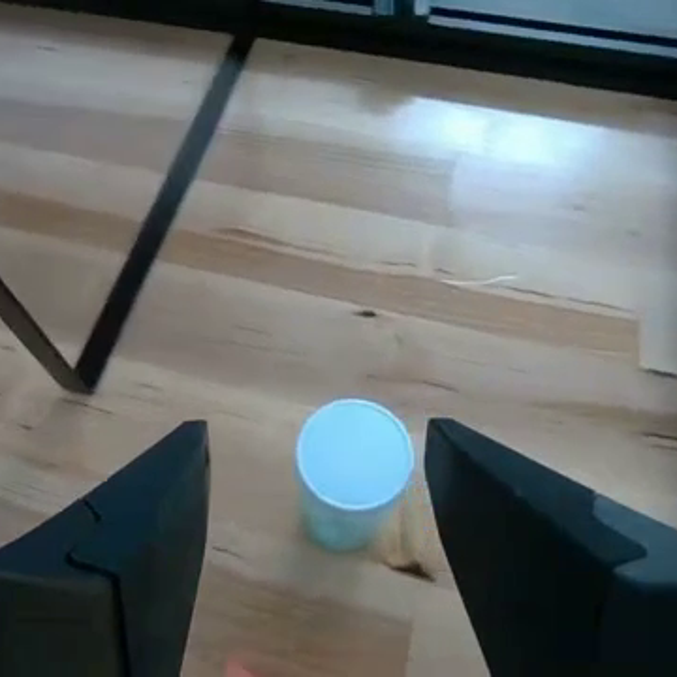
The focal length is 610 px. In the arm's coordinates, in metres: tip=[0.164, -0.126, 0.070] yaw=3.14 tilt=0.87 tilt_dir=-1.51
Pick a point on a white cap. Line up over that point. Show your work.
White cap: pixel (356, 476)
Spot straight below the gripper: (328, 485)
Offset right in the image ≈ 0.006 m
Offset up in the image ≈ 0.002 m
Image right, in the arm's axes = (cos(yaw), sin(yaw)) = (cos(3.14), sin(3.14)) = (-1.000, 0.002)
Image up, in the arm's axes = (-sin(yaw), cos(yaw)) = (-0.002, -1.000)
Move = offset right × image right + offset up × image up = 0.006 × (-1.000, 0.002) + 0.002 × (-0.002, -1.000) = (-0.006, -0.002) m
Target = tip + move = (0.164, -0.126) + (-0.006, -0.002) = (0.158, -0.128) m
Length of the move = √((-0.006)² + (-0.002)²) = 0.006 m
Lined up before the move (within 0.02 m)? 0.006 < 0.02, so yes
